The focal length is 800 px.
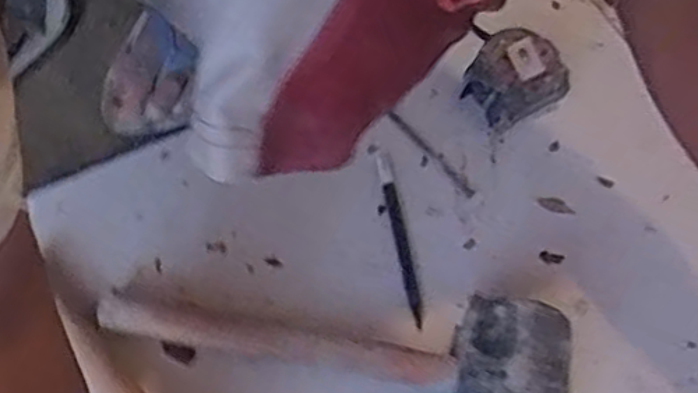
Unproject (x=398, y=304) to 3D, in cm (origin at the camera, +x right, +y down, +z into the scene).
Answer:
(3.4, 7.7, 57.7)

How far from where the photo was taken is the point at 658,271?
635mm

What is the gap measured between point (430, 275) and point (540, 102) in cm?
16.6

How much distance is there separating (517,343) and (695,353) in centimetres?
17.9

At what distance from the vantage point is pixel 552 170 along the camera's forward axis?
659 millimetres

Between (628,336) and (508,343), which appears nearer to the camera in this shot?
(508,343)

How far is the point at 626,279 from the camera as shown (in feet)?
2.051

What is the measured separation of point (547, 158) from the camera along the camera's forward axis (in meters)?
0.663

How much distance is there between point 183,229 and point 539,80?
29.5 cm

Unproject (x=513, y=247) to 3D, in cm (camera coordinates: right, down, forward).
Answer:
(12.1, 3.9, 62.3)

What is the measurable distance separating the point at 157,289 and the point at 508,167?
0.290m

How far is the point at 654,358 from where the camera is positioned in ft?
1.958

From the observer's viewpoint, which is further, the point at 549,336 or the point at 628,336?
the point at 628,336

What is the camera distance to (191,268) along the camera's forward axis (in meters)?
0.566

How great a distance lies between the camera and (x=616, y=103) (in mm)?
704

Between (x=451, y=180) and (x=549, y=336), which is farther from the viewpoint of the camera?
(x=451, y=180)

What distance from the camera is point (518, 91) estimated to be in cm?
64.9

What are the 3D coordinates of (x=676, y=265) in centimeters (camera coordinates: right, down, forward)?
(24.4, 5.4, 64.2)

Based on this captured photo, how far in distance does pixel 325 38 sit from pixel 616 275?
43.0cm

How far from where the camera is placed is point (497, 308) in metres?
0.523
